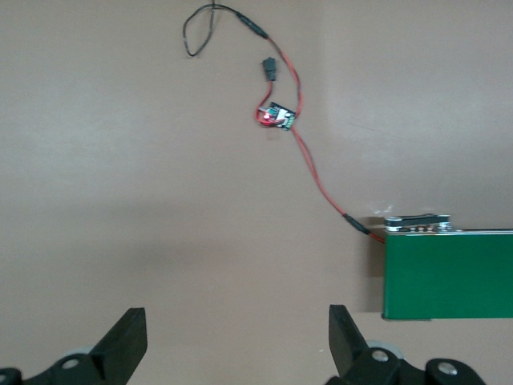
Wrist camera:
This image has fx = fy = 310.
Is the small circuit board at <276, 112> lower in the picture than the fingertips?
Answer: no
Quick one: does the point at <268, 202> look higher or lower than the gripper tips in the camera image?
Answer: higher
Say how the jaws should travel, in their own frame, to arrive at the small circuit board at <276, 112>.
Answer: right 4.1 centimeters, up 17.6 centimeters, forward 40.6 centimeters
